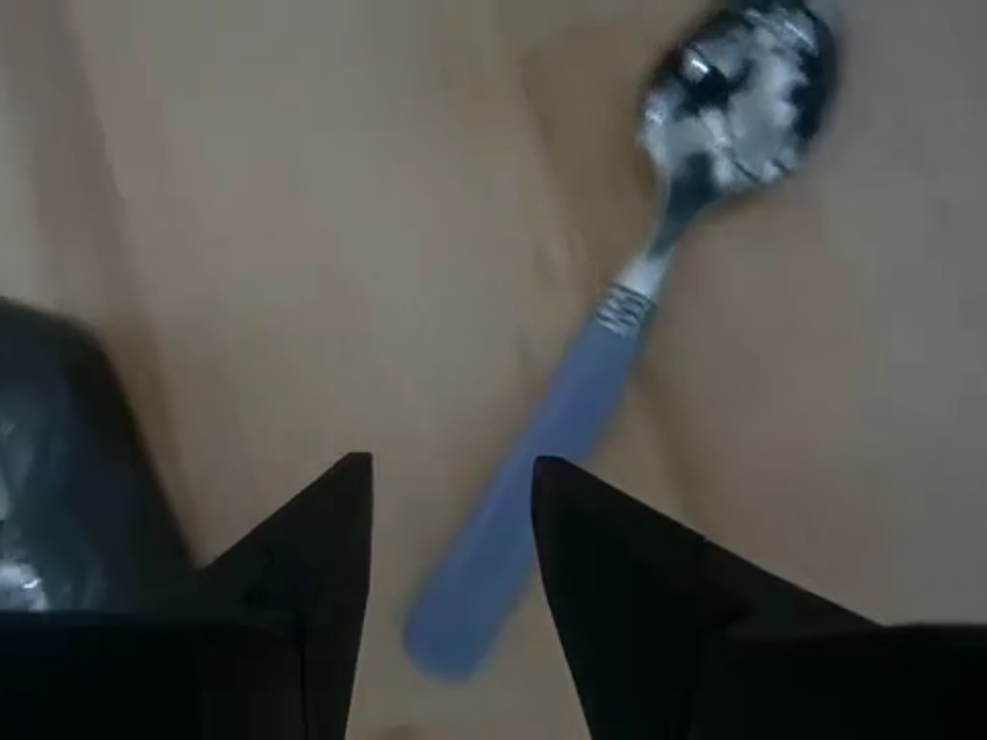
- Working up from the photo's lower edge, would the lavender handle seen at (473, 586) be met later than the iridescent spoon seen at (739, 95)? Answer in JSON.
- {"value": "no"}
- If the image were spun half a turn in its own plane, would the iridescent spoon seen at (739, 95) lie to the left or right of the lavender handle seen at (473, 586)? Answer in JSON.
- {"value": "left"}
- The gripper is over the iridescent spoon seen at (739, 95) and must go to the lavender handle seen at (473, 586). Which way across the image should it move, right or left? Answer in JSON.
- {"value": "left"}
